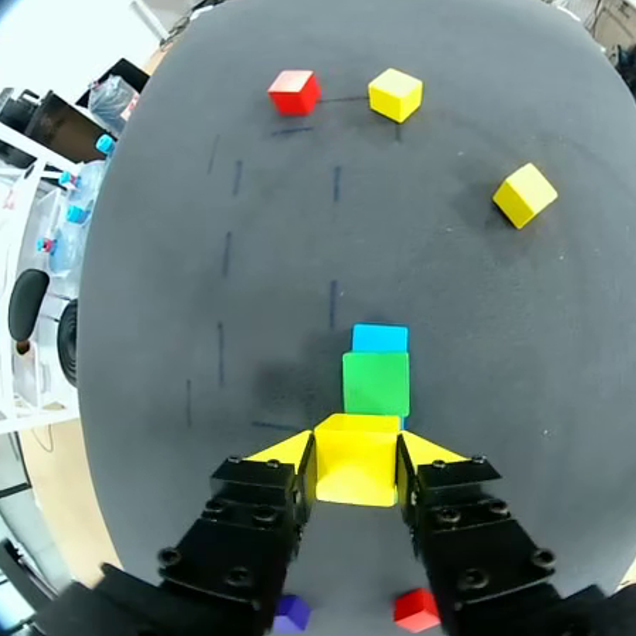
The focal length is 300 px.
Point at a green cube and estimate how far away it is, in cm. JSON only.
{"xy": [376, 385], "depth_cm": 13.2}
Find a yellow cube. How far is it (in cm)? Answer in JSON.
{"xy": [359, 462], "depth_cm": 9.7}
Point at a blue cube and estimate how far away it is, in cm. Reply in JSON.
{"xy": [378, 339], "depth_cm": 16.2}
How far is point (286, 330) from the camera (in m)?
0.198
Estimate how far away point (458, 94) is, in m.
0.196
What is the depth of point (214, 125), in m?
0.218
